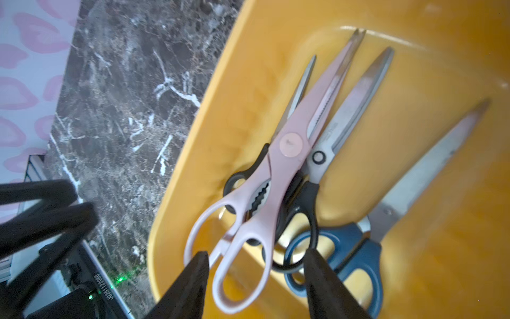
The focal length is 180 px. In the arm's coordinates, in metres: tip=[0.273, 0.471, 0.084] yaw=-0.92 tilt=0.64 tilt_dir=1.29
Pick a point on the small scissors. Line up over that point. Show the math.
Small scissors: pixel (356, 251)
Spot straight below the gripper: (267, 246)
Gap right in the picture ≈ 0.053 m
Gap up in the picture ≈ -0.010 m
Picture right, in the arm's axes = (cos(yaw), sin(yaw)) = (cos(-0.92), sin(-0.92)) = (0.606, -0.796)
Picture up, in the arm's axes = (-sin(yaw), cos(yaw)) = (0.796, 0.606)
Move = gap right · picture right + gap up · picture up = 0.053 · (0.606, -0.796) + (-0.010) · (0.796, 0.606) = (0.024, -0.048) m
Target = tip + move = (0.273, 0.471) + (0.024, -0.048) = (0.297, 0.423) m
Length of the move = √(0.024² + (-0.048)²) = 0.054 m
Already lined up (within 0.02 m)? 0.054 ≥ 0.02, so no
